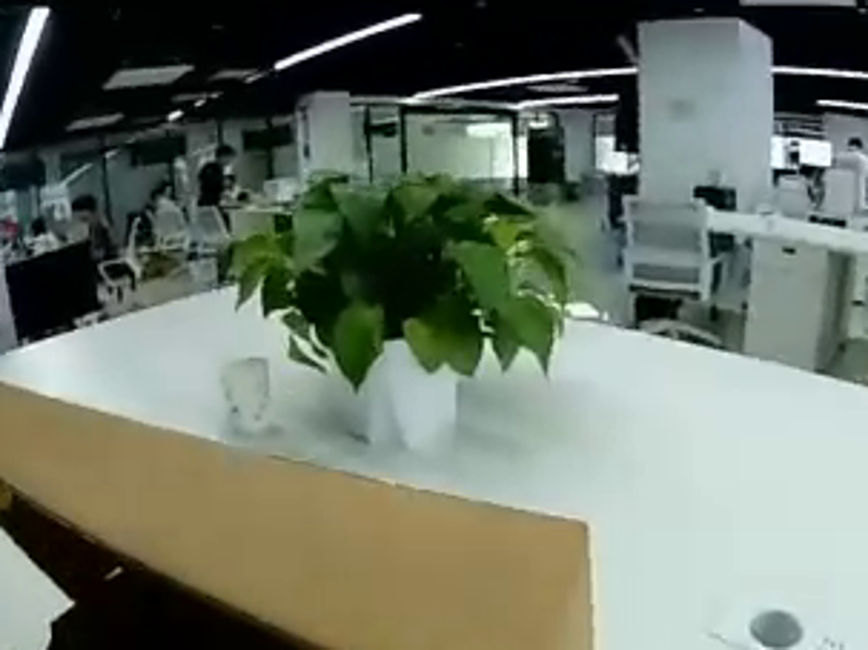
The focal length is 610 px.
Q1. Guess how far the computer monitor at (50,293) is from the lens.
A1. Somewhere near 206.9 cm.

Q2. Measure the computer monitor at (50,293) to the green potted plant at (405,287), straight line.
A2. Just about 227.7 cm.

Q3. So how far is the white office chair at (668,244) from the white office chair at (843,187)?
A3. It comes to 262.9 cm.

